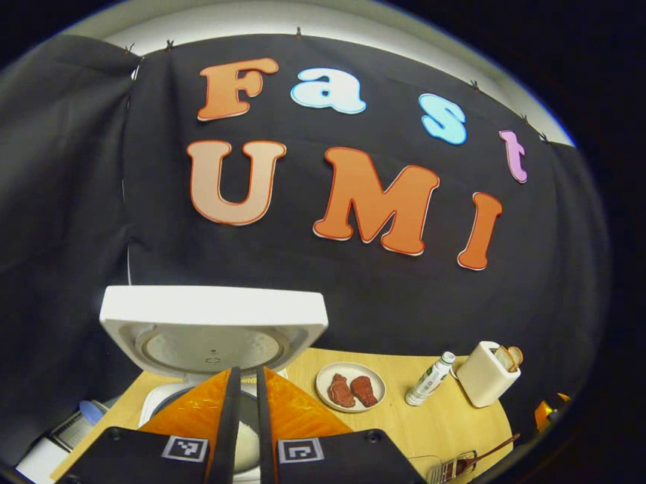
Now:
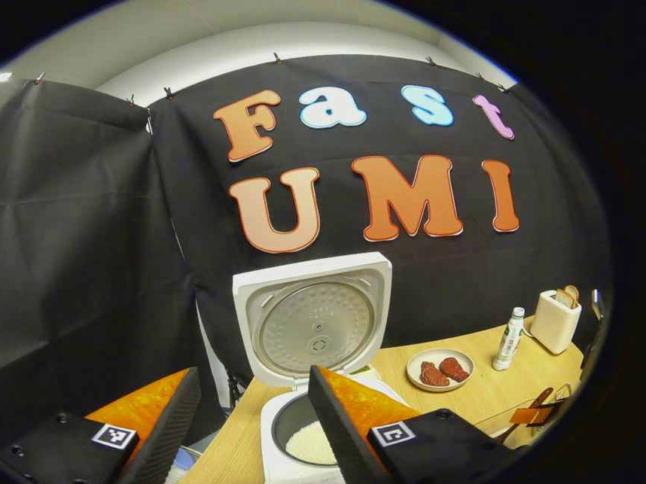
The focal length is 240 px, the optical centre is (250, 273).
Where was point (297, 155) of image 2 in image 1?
[271, 128]
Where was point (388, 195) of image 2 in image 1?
[353, 193]
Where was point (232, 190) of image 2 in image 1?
[190, 148]
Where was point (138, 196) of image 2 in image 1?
[93, 141]
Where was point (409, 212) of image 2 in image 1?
[370, 218]
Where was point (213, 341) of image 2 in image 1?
hidden
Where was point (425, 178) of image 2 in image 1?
[403, 188]
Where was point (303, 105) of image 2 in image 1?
[299, 80]
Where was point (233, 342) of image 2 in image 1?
hidden
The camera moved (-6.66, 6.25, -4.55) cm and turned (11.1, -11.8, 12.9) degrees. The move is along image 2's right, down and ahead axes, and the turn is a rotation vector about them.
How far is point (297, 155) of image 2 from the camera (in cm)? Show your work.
Match in image 1: (271, 128)
Lens distortion: too large to triangulate
Depth by eye ≈ 72.2 cm
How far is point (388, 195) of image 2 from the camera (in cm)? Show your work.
Match in image 1: (353, 193)
Lens distortion: too large to triangulate
Depth by eye ≈ 63.7 cm
